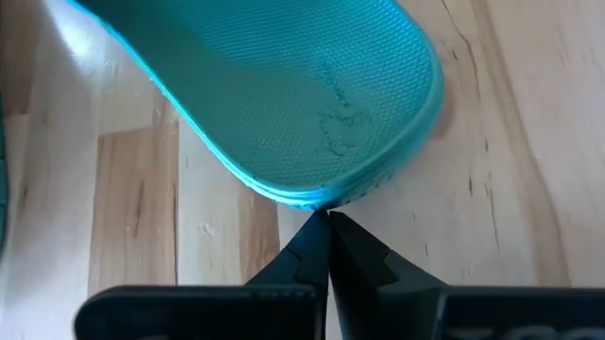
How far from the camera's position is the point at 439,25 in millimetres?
129

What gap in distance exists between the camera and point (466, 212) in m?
0.111

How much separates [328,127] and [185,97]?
6.3 centimetres

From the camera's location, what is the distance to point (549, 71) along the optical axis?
0.116 metres

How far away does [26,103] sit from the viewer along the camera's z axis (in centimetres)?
16.3

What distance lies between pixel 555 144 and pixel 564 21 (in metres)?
0.051

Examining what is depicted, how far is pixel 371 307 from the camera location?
0.202 ft

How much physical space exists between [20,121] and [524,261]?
24.1 centimetres

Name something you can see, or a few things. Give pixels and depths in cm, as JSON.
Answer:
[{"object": "wooden table", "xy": [529, 142], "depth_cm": 11.2}, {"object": "green slide", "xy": [302, 94], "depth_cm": 12.6}]

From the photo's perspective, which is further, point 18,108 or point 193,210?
point 18,108

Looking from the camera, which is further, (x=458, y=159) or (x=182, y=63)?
(x=182, y=63)

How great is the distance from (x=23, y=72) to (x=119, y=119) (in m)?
0.074

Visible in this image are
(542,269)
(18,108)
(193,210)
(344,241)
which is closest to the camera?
(344,241)

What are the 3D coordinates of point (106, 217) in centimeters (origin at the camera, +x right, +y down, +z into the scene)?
(-9.1, 2.1, 13.9)

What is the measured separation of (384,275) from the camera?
0.062 meters

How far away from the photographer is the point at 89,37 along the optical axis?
0.166 metres

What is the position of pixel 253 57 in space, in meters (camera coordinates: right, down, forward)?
(-0.022, -0.051, 0.134)

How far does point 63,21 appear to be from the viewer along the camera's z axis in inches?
6.76
